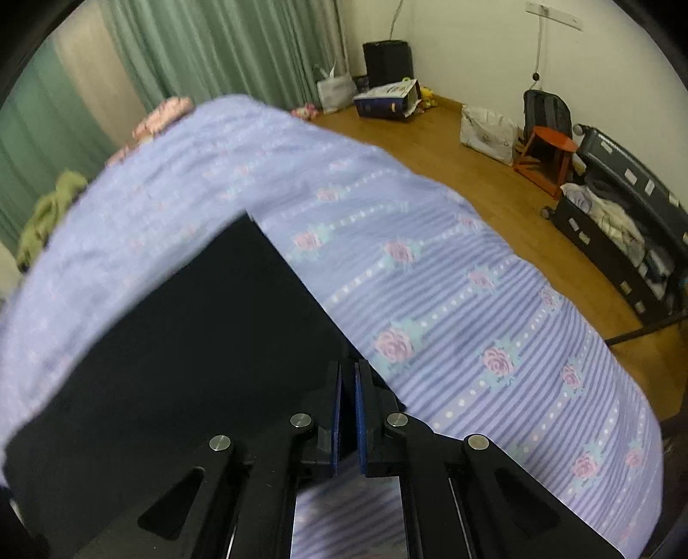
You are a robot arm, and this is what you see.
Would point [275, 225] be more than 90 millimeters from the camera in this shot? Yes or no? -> Yes
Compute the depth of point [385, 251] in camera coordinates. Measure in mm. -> 187 millimeters
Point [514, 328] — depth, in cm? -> 15.1 centimeters
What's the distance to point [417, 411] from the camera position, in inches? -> 5.0 inches
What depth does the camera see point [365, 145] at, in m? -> 0.301 meters
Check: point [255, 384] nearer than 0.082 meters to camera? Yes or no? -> No
